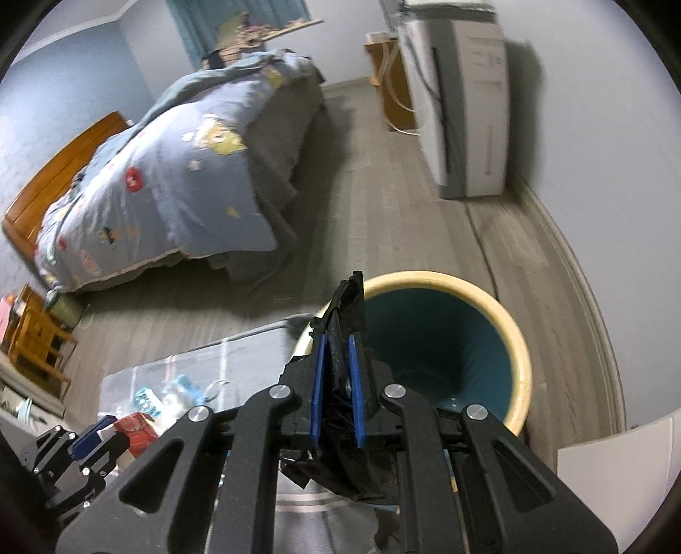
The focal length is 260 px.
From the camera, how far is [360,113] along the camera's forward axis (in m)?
1.513

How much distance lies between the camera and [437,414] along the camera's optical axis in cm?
7.1

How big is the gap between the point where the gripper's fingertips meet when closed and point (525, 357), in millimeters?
211

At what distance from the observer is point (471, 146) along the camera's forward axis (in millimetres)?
608

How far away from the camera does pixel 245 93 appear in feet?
1.987

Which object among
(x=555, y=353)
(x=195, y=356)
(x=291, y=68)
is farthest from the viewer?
(x=291, y=68)

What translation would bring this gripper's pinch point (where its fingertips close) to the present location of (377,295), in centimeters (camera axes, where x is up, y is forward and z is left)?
(1.7, 19.3, -4.8)

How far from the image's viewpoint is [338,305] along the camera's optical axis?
0.141m

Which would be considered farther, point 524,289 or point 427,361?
point 524,289

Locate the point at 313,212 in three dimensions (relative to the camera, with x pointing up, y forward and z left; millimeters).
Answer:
(240, 910, 84)

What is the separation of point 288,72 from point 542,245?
3.854 feet

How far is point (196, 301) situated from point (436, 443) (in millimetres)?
910

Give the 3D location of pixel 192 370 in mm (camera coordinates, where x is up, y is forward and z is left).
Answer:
(-146, 357, 234)

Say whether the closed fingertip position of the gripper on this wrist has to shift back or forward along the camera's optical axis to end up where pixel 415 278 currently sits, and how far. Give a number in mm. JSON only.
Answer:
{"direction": "forward", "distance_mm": 179}

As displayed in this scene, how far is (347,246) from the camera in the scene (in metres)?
0.759

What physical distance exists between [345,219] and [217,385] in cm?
64.8

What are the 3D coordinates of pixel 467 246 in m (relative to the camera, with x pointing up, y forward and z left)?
(0.087, 0.640, -0.349)

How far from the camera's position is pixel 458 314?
0.306 metres

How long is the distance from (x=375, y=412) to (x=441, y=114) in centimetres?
72.5

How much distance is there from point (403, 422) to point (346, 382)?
0.041 metres

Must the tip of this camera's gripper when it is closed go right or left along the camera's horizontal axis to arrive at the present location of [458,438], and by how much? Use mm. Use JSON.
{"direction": "right", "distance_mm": 36}

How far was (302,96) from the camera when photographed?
1.168 metres

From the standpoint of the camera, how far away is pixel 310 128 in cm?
153.0

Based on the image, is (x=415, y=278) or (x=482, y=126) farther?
(x=482, y=126)

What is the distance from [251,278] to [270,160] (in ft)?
1.214

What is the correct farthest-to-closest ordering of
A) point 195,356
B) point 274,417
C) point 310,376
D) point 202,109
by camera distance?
point 202,109
point 195,356
point 310,376
point 274,417

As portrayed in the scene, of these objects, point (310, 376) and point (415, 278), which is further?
point (415, 278)
